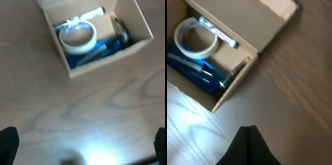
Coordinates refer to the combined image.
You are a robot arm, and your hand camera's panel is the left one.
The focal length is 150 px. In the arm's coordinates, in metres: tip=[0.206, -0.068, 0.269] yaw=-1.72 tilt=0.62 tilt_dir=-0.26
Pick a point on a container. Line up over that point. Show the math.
Container: at (109, 57)
Going straight down, the gripper lands at: (75, 114)
Error right in the image ~ 0.068 m
Error up in the image ~ 0.126 m
Image right, in the arm's axes = (cos(yaw), sin(yaw)) = (cos(-1.72), sin(-1.72)) = (-0.149, -0.989)
Image up, in the arm's axes = (-sin(yaw), cos(yaw)) = (0.989, -0.149)
Move = error right * image right + error up * image up = 0.068 * (-0.149, -0.989) + 0.126 * (0.989, -0.149) = (0.114, -0.086) m
New position = tip + move = (0.206, -0.068) + (0.114, -0.086) = (0.320, -0.154) m
Length of the move = sqrt(0.114**2 + (-0.086)**2) = 0.143 m
Lined up before moving (within 0.02 m)? 0.143 >= 0.02, so no
